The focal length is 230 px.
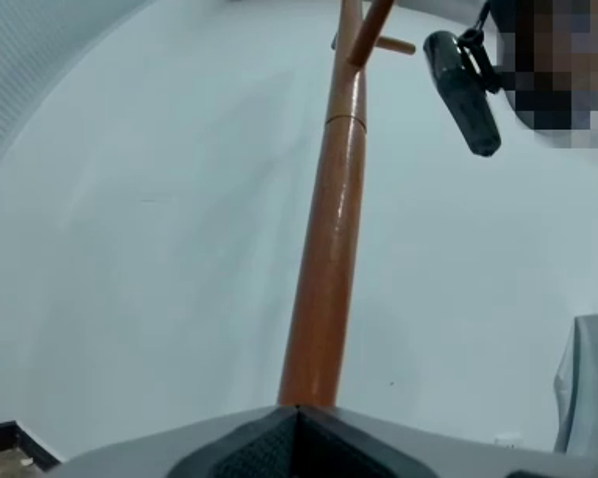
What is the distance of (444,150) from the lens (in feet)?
2.06

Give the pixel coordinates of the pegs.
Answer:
(378, 16)

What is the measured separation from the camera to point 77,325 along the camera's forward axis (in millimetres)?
376

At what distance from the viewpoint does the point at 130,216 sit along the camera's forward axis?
0.49m

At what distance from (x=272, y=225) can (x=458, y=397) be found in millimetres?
558

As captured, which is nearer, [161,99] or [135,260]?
[135,260]

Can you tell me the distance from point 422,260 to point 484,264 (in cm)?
18.6

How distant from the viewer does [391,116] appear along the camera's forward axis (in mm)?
665

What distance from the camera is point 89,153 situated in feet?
1.84

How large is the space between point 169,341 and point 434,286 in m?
0.57

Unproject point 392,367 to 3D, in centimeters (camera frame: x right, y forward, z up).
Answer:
(19.0, 40.2, -24.9)

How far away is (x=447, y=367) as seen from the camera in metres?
0.41

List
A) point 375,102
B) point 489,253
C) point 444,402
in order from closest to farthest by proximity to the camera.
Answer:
point 444,402 → point 489,253 → point 375,102

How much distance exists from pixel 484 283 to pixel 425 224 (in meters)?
0.21

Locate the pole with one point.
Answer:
[323,269]

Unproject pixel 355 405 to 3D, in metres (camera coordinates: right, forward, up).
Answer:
(0.112, 0.371, -0.313)

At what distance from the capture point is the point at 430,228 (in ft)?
1.72

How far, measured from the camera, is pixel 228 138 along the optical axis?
23.50 inches

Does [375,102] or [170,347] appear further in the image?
[375,102]
